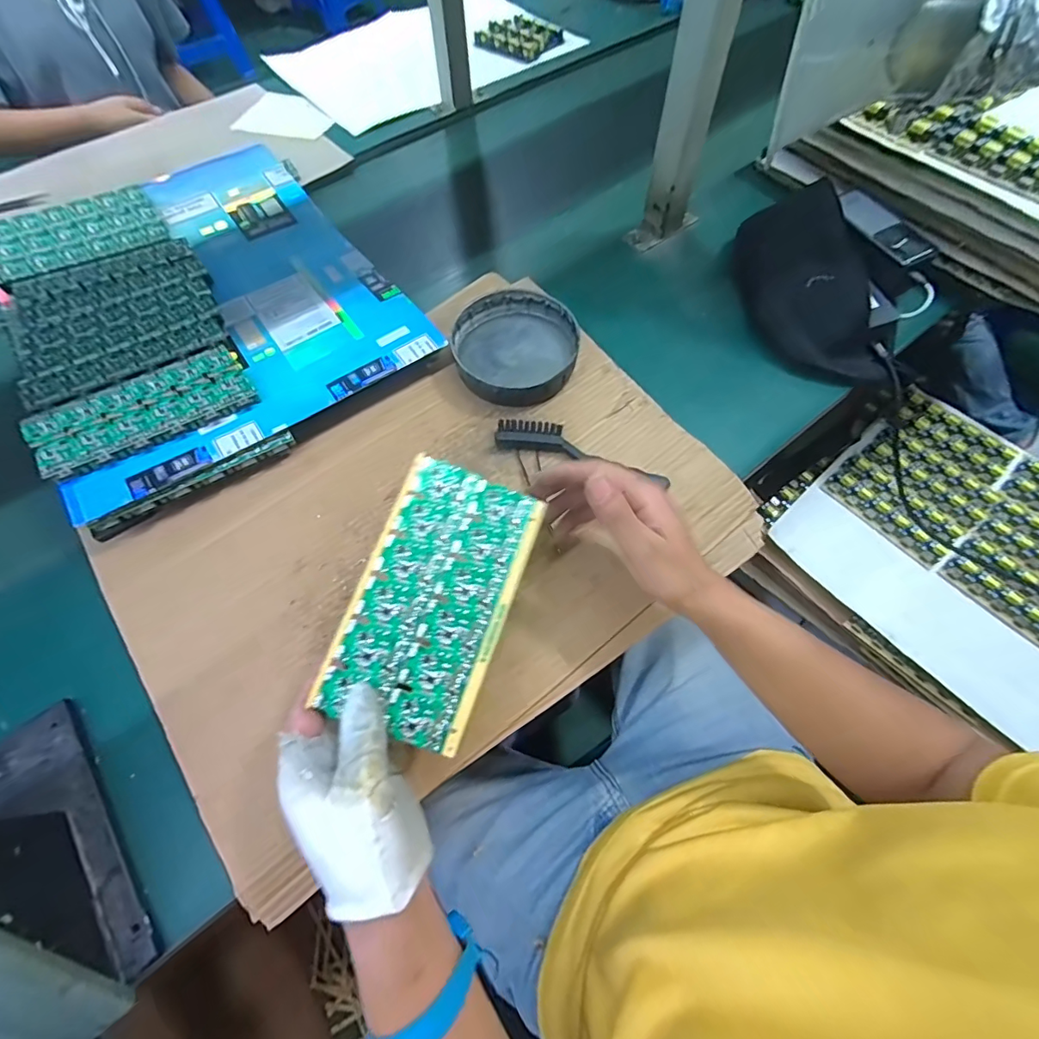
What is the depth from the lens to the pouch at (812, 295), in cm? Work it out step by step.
Edges: (809, 186), (882, 388)
Physical size parallel to the image plane ≈ 23.6 cm
Apparent size = √((882 − 809)² + (388 − 186)²) = 215 px
Focal length ≈ 480 px
Distance from the camera = focal length × physical size ÷ apparent size = 480 × 23.6 ÷ 215 = 52.7 cm
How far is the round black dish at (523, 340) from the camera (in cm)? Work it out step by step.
Edges: (449, 344), (580, 344)
Physical size parallel to the image plane ≈ 13.9 cm
Apparent size = 580 − 449 = 131 px
Distance from the camera = focal length × physical size ÷ apparent size = 480 × 13.9 ÷ 131 = 50.9 cm
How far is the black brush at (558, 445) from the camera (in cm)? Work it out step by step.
Edges: (494, 438), (669, 481)
Physical size parallel to the image plane ≈ 17.4 cm
Apparent size = √((669 − 494)² + (481 − 438)²) = 180 px
Distance from the camera = focal length × physical size ÷ apparent size = 480 × 17.4 ÷ 180 = 46.4 cm
